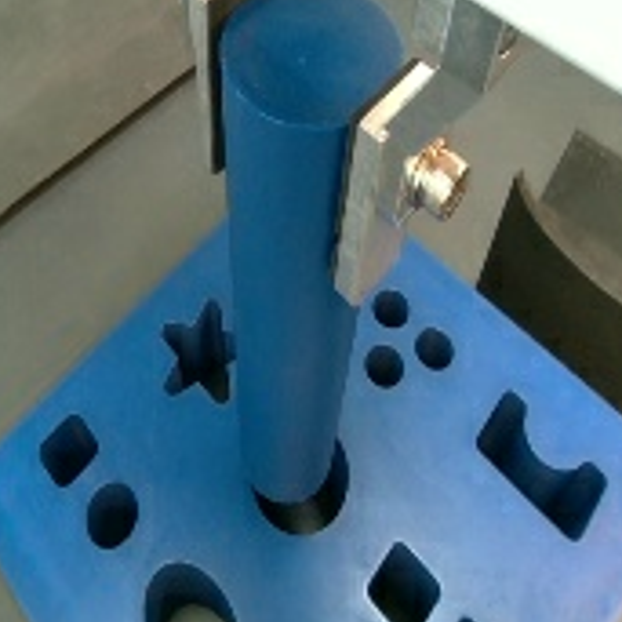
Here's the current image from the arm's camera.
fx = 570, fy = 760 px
### From the surface at (176, 543), how far is the cylinder located at (285, 321)? I need it in cm. No need to be exact.
About 12 cm.

### dist the surface at (358, 569) to the surface at (500, 554)? I need it in cm. No need to be exact.
About 6 cm.

### Depth estimate for the surface at (212, 158), please. I need it in cm. No need to be exact.
About 15 cm.

